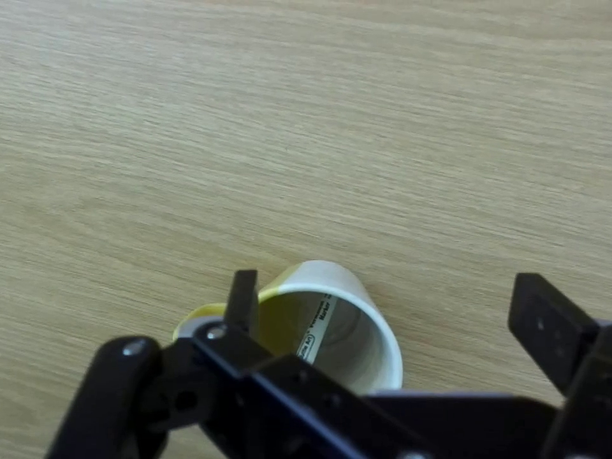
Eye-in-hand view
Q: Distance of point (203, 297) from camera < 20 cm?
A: no
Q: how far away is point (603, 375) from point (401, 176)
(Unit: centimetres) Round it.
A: 24
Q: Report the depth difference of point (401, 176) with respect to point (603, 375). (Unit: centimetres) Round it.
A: 23
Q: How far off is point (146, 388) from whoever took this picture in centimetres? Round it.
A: 10
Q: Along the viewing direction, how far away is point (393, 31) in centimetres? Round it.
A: 31
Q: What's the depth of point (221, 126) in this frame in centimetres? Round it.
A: 33
